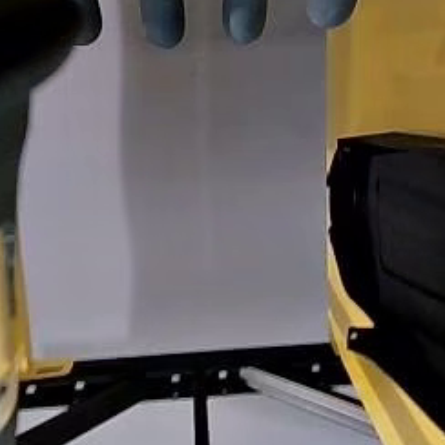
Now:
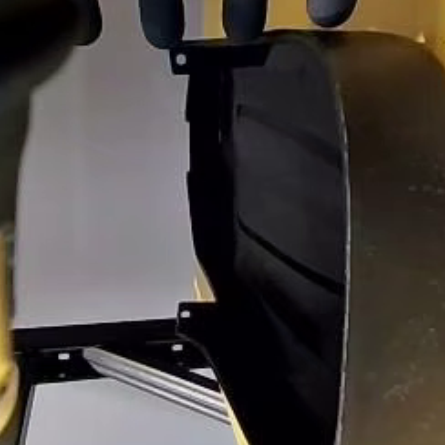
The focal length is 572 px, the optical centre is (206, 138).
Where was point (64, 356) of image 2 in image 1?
[223, 374]
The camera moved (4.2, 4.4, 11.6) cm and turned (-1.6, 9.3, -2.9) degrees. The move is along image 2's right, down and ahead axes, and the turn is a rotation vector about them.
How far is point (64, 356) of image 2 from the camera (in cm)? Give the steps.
Match in image 1: (223, 374)
Lens distortion: small
Without the rotation = (223, 374) rotated by (1.6, -9.3, 2.9) degrees = (118, 356)
Disparity in x = 118 - 64 = 54 px
Pixels from centre = 118 - 206 = -88 px
Depth = (focal length * move right - pixels from centre * move ahead) / disparity = (572 * 4.2 - (-88) * 11.6) / 54 = (2402.4 - (-1020.8)) / 54 = 3423.2 / 54 = 63.4 cm
